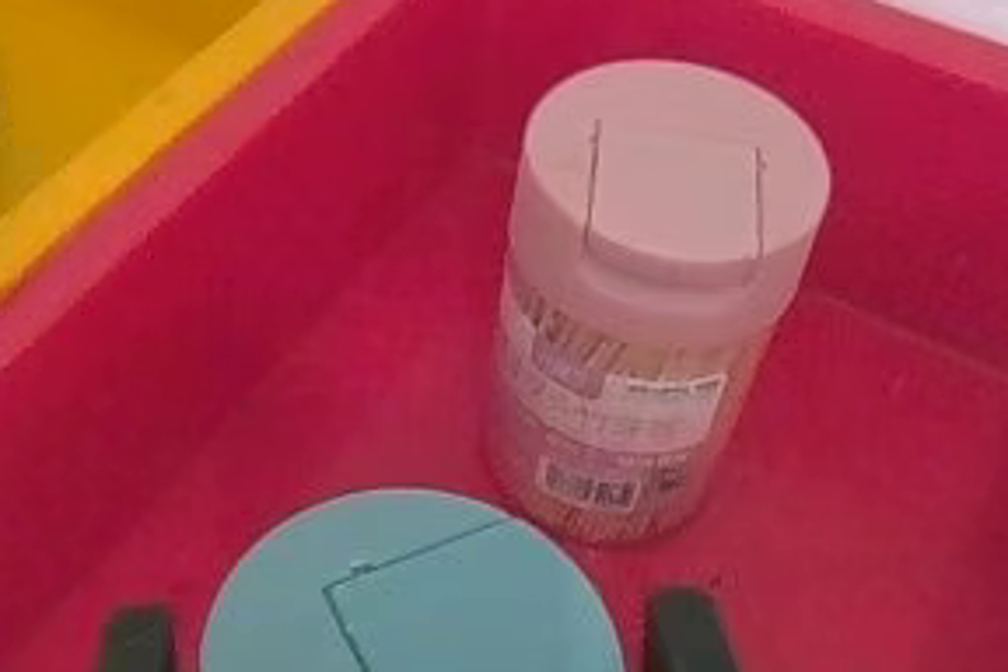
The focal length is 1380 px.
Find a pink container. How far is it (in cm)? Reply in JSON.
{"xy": [673, 187], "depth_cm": 21.7}
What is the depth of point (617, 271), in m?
0.21
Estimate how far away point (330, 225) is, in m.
0.28
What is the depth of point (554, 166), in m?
0.22
